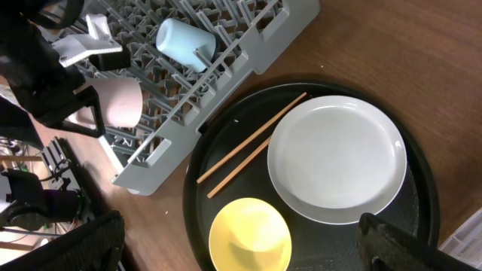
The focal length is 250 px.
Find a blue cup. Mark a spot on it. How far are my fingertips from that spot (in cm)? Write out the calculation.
Where the fingertips would meet: pixel (238, 224), depth ≈ 9.5 cm
Blue cup: pixel (184, 41), depth ≈ 41.0 cm
Ahead = object depth − fingertip depth = 41.0 − 9.5 = 31.5 cm
Right of the fingertips ≈ -9.0 cm
Down from the fingertips ≈ -19.1 cm
Straight-line distance = √(ahead² + right² + down²) = √(31.5² + (-9.0)² + (-19.1)²) = 37.9 cm
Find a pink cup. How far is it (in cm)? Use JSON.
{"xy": [120, 103], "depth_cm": 32.3}
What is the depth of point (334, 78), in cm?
40.2
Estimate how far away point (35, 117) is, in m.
0.26
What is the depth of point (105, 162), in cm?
53.7
